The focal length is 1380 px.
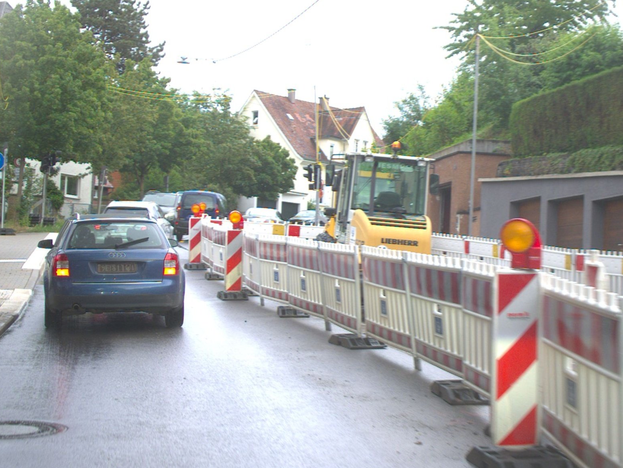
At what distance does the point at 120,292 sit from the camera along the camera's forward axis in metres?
16.0

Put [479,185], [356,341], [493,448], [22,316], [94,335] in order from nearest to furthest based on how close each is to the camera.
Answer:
[493,448]
[356,341]
[94,335]
[22,316]
[479,185]

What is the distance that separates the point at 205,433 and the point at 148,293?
6806mm

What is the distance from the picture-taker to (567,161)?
103 ft

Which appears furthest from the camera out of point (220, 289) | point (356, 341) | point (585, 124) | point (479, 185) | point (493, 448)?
point (479, 185)

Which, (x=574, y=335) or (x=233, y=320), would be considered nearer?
(x=574, y=335)

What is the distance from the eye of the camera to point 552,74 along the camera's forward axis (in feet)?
139

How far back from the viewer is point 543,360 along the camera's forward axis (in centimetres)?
799

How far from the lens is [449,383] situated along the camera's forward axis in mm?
11301

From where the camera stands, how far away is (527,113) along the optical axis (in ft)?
114

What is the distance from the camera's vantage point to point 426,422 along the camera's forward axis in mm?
10008

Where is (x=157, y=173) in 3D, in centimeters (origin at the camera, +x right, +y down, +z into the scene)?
(-818, -320, 7309)

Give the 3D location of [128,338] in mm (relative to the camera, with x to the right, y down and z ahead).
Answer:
(-2135, 1215, 16051)

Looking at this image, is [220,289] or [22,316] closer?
[22,316]

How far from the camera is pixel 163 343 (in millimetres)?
15336

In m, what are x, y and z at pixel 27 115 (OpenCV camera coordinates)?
(-9.95, -4.09, 48.12)

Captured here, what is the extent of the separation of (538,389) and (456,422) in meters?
1.95

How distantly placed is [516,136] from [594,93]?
9847 mm

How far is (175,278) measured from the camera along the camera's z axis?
1616cm

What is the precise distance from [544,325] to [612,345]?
4.01 ft

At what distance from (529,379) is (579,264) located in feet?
57.8

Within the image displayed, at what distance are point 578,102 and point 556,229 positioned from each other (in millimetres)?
2877

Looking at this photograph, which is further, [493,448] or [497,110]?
[497,110]
